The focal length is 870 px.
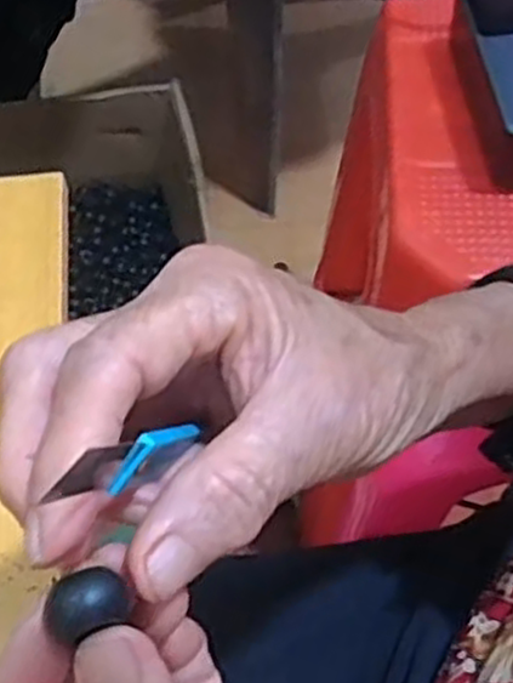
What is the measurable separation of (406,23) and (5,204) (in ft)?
0.952

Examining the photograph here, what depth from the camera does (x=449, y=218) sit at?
0.490 metres

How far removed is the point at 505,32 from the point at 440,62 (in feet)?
0.224

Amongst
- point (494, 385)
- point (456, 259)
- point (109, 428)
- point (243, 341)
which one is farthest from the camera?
point (456, 259)

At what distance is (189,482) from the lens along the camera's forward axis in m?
0.204

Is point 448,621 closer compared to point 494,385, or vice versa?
point 494,385

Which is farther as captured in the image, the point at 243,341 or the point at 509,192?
the point at 509,192

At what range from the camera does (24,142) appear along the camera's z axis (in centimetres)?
93.4

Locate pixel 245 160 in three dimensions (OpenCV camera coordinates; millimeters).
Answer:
(-13, -226, 1095)

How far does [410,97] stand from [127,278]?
0.482 meters

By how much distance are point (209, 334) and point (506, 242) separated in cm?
30.9

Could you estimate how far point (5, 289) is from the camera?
437mm

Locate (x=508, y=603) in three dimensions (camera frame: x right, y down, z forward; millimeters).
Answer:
(110, 114, 375)

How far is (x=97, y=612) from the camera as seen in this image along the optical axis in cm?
19.1

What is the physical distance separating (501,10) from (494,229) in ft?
0.418

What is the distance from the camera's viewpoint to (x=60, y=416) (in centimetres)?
19.8

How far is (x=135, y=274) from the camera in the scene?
95.4cm

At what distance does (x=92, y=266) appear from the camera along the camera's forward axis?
938 millimetres

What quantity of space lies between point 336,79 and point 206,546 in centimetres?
111.4

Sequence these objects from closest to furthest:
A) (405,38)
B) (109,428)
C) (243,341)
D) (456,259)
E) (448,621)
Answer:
1. (109,428)
2. (243,341)
3. (448,621)
4. (456,259)
5. (405,38)

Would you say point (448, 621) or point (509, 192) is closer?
point (448, 621)

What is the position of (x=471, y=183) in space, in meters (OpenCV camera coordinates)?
(0.125, -0.092, 0.502)

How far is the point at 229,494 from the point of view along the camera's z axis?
203 mm
